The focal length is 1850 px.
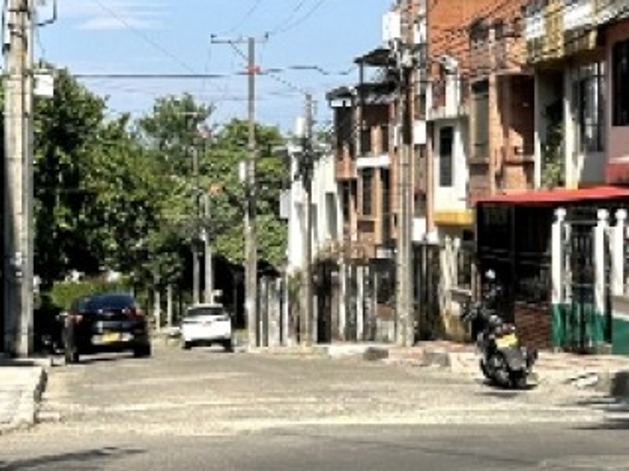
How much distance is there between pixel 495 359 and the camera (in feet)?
80.7

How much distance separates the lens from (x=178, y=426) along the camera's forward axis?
18890 millimetres

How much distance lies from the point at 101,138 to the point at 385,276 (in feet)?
31.9

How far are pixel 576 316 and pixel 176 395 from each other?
11889 millimetres

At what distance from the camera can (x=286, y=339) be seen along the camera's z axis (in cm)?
7333

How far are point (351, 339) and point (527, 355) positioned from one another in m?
36.4

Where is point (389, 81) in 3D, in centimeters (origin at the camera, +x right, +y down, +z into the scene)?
(248, -508, 6099)

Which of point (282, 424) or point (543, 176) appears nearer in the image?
point (282, 424)

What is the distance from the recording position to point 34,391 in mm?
24480

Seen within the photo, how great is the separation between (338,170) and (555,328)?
34304mm

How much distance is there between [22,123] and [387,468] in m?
24.4

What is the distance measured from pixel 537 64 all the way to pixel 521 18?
186cm

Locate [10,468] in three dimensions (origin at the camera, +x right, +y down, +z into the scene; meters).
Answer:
(-2.44, 1.87, 15.00)

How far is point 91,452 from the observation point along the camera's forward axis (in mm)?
15947

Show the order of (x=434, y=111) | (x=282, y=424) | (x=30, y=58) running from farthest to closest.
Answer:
(x=434, y=111) > (x=30, y=58) > (x=282, y=424)

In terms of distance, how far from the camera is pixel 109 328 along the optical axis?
44.5 metres

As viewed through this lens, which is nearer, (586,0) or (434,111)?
(586,0)

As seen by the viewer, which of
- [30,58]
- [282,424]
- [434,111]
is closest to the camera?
[282,424]

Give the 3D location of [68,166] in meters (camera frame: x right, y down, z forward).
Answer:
(-6.96, -1.95, 52.23)

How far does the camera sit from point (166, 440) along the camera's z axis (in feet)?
55.7

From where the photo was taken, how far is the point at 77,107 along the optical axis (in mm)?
53138

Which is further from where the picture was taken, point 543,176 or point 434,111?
point 434,111

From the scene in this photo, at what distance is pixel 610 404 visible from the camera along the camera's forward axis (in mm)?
20928
